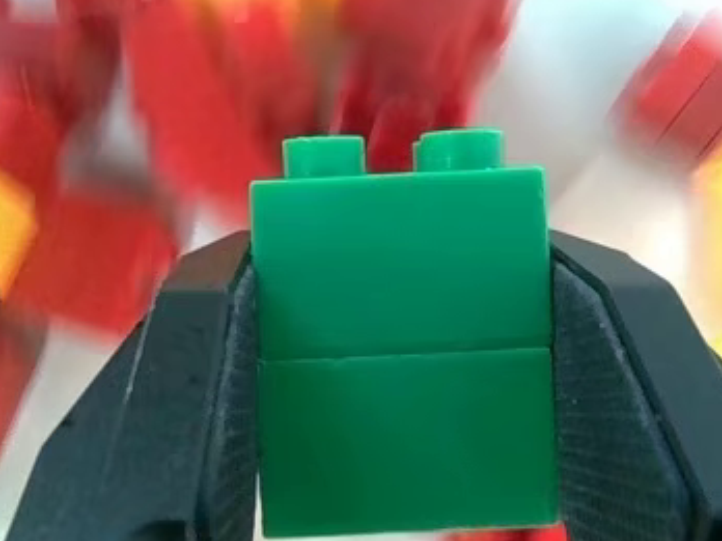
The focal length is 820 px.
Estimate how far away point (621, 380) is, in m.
0.068
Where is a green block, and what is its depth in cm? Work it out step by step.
Position in the image: (401, 343)
Edges: (251, 251), (546, 236)
Size in the image = √((546 - 251)² + (251 - 236)²) = 295 px
Actual size ≈ 3.1 cm
Distance = focal length · actual size / size in the image = 820 · 3.1 / 295 = 8.6 cm
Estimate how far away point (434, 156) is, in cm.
9.3
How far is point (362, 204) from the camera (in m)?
0.088
